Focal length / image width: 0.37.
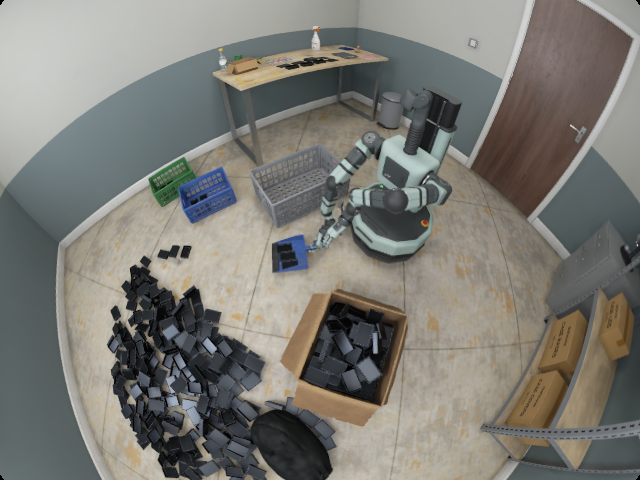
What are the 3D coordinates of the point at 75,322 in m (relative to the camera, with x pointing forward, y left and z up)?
(1.130, 1.998, -0.674)

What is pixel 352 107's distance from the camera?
258.0 cm

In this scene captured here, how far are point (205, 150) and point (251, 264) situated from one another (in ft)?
4.773

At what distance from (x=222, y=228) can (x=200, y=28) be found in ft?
5.567

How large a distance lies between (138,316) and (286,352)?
1100mm

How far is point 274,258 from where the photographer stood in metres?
1.460

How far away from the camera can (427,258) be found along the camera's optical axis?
149.0 cm

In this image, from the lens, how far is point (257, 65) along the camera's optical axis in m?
1.475

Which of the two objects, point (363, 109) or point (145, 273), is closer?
point (145, 273)

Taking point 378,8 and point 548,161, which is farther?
point 378,8

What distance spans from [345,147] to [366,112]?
0.855 m

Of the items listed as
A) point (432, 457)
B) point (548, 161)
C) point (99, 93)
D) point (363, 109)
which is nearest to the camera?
point (432, 457)

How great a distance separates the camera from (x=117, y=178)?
1.636m

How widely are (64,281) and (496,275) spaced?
3.726 meters

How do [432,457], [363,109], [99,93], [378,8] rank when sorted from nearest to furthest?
[432,457] → [99,93] → [378,8] → [363,109]

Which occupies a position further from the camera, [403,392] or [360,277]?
[360,277]

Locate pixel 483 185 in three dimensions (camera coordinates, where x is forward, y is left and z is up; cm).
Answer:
(191.7, -159.7, 53.2)

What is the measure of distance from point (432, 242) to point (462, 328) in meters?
0.631

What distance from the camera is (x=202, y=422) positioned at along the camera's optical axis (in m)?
0.858

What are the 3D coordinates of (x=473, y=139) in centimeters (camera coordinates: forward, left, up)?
(182.9, -147.5, 96.6)

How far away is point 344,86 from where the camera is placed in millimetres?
2612

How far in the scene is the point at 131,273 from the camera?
1398 mm

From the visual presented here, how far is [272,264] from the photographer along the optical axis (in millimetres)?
1430
